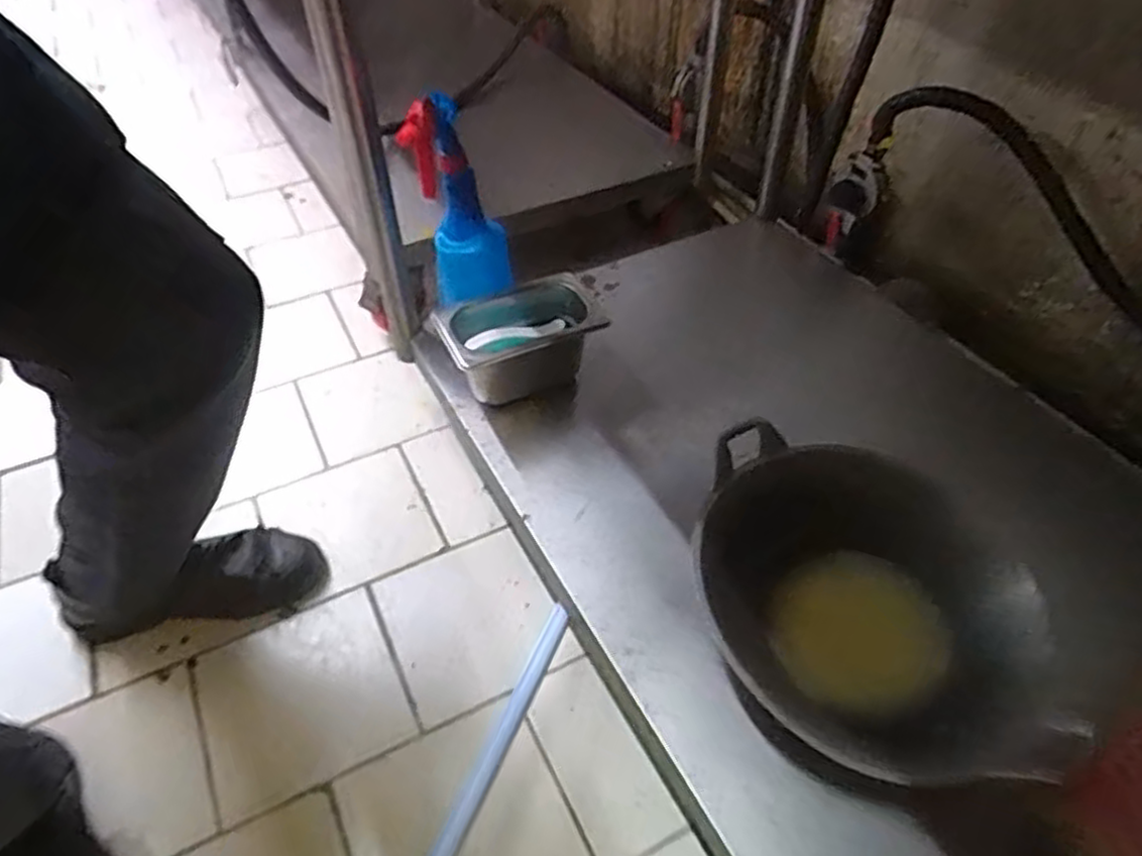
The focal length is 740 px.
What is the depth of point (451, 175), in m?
0.773
